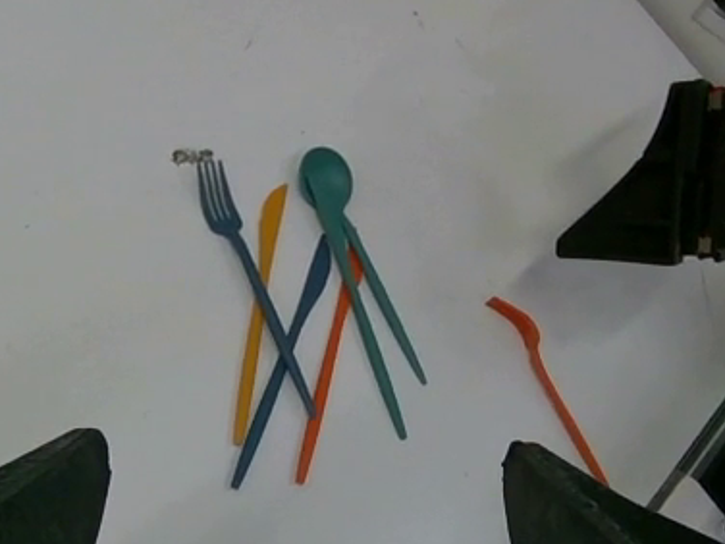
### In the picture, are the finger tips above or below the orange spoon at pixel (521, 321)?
below

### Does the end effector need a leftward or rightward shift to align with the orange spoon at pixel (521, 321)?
right

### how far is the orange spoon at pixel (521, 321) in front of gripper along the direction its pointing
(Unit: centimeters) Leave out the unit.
30

